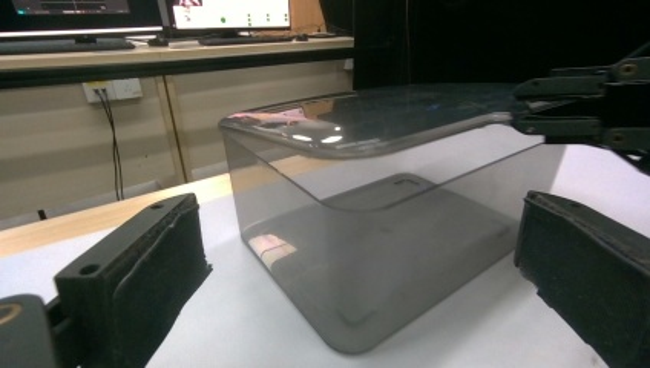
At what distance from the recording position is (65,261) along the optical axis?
26.6cm

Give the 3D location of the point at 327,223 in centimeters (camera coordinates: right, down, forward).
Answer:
(0.1, 1.8, 15.6)

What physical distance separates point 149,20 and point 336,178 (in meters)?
1.498

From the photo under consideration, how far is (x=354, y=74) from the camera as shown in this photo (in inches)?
54.46

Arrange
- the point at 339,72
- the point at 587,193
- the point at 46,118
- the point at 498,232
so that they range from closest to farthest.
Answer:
the point at 498,232 → the point at 587,193 → the point at 46,118 → the point at 339,72

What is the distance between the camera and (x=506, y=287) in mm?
239

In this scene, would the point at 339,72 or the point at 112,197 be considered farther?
the point at 339,72

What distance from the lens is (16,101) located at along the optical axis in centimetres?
102.0

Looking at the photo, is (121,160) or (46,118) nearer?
(46,118)

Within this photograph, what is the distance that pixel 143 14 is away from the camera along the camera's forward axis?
141.4 cm

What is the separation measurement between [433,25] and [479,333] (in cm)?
144.6

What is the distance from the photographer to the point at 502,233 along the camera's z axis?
244mm

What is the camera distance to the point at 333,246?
16.0 cm

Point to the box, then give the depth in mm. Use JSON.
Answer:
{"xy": [430, 253], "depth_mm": 191}

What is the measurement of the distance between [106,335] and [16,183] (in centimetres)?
143.6

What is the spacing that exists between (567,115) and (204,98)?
1.404 m

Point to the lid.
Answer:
[384, 115]

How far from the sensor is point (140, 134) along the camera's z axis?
1.270m

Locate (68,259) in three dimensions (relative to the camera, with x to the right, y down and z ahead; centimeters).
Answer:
(-20.8, 6.1, 26.7)
